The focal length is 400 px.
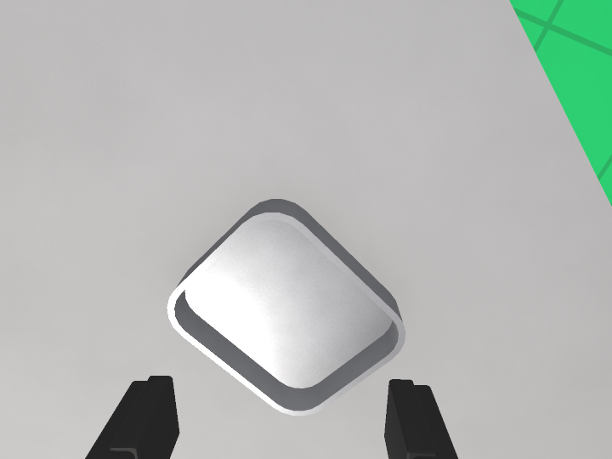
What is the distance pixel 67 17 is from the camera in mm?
151

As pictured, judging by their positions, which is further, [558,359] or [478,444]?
[478,444]

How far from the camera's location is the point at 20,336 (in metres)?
0.206

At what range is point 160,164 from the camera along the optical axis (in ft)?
0.558

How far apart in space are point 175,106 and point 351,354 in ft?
0.459

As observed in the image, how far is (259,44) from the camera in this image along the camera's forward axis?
0.498ft

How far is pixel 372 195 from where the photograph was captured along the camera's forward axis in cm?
17.2

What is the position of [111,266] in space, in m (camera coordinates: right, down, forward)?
(-0.092, 0.017, 0.189)

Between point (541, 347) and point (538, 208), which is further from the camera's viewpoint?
point (541, 347)

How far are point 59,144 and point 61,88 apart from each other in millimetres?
23

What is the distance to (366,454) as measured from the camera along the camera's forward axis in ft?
0.747

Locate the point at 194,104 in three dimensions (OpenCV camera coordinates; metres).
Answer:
(-0.045, -0.050, 0.161)

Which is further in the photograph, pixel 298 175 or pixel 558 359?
pixel 558 359

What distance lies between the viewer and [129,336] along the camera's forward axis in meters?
0.203

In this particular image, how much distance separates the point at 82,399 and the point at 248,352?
0.332ft

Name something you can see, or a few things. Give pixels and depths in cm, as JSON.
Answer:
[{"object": "tray", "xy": [287, 310], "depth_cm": 19.1}]

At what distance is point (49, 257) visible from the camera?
0.188 meters

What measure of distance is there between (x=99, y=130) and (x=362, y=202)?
11.4cm
